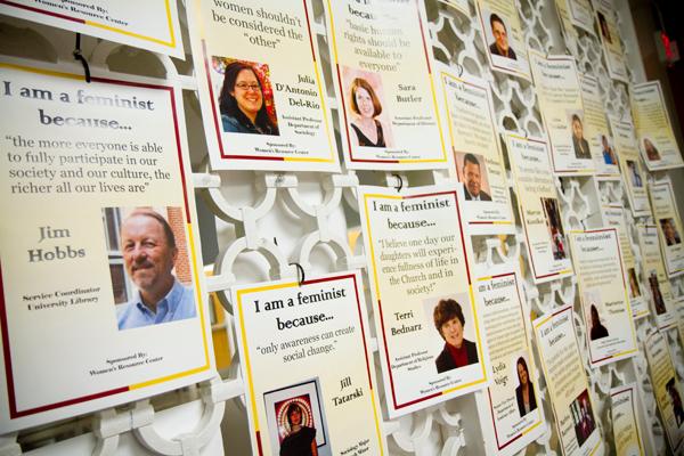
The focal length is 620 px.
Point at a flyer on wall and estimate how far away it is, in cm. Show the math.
Location: (421, 296)
Edge pixels: (405, 192), (439, 401)
Span in pixels = sqrt((439 - 405)**2 + (401 - 192)**2) = 212 px
True span ~ 27.5 cm
Depth = focal length * true span / span in pixels = 620 * 27.5 / 212 = 80.4 cm
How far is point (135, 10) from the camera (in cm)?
59.5
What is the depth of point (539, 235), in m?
1.105
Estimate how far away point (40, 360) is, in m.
0.513
